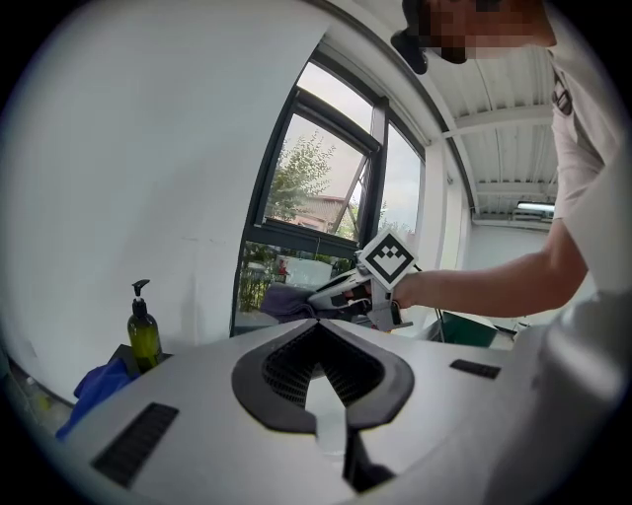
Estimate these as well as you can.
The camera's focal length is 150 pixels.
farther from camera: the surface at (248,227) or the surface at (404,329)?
The more distant is the surface at (404,329).

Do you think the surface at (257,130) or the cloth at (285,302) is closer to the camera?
Going with the cloth at (285,302).

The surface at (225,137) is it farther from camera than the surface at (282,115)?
no

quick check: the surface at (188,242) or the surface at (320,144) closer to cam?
The surface at (188,242) is closest.

